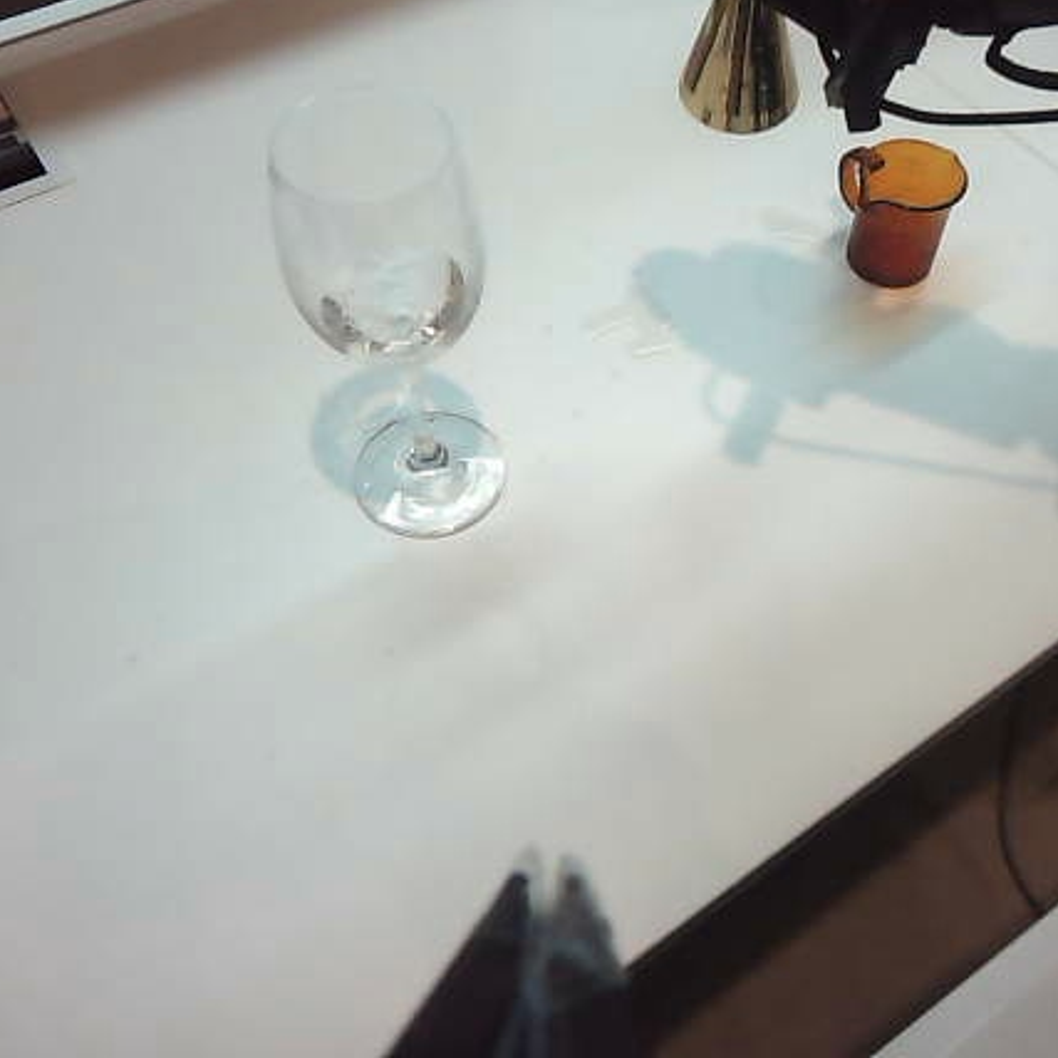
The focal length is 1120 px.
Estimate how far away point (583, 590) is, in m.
0.53
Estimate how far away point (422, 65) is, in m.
0.75
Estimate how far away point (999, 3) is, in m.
0.37
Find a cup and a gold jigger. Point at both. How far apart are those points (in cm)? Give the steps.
Cup: pixel (905, 184), depth ≈ 62.3 cm
Gold jigger: pixel (739, 80), depth ≈ 46.0 cm
Difference across the image ≈ 10.4 cm
Depth difference = 62.3 - 46.0 = 16.3 cm
Straight-line distance = √(difference across the image² + depth difference²) = √(10.4² + 16.3²) = 19.3 cm
